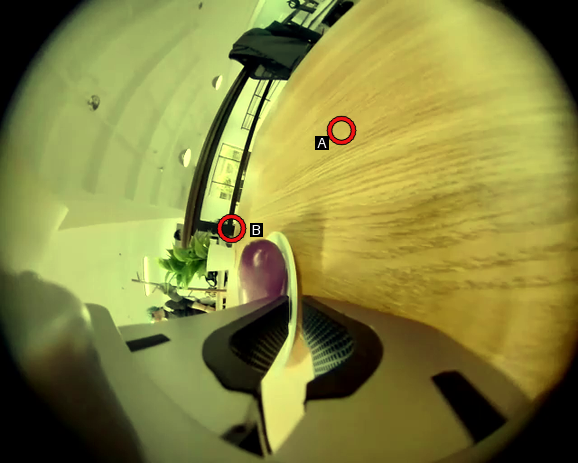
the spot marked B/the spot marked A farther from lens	the spot marked B
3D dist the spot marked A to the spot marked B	742 mm
